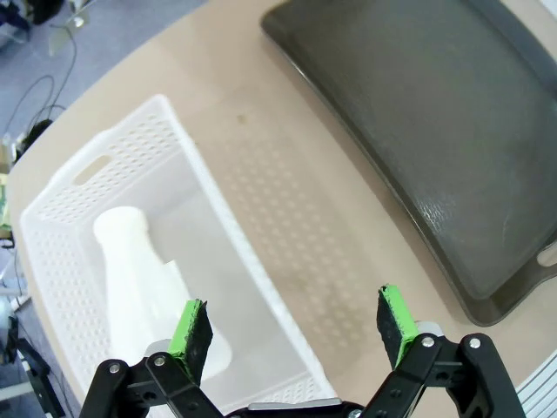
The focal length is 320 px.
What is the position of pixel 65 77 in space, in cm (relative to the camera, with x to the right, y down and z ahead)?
(-127.7, -81.4, 146.1)

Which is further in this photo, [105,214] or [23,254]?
[23,254]

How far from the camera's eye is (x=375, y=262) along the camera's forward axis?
27.7 centimetres

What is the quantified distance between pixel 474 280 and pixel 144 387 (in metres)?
0.293

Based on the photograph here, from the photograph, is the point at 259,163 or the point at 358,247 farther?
the point at 259,163

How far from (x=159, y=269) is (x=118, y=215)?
63 mm

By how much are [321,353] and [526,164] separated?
295 mm

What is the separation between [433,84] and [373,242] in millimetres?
183

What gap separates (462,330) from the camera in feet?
0.841

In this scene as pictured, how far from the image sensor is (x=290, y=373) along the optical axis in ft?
0.890

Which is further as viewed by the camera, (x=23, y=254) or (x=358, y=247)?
(x=23, y=254)

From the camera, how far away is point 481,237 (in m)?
0.265

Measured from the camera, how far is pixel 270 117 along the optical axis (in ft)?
1.018

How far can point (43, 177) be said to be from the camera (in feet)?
1.149

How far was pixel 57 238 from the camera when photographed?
0.967 feet

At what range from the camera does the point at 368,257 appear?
0.279 meters

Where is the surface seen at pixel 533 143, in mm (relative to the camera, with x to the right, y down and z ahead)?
(290, -80, 266)

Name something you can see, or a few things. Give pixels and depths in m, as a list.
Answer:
- tray [435,130]: 0.284 m
- bare table [287,219]: 0.294 m
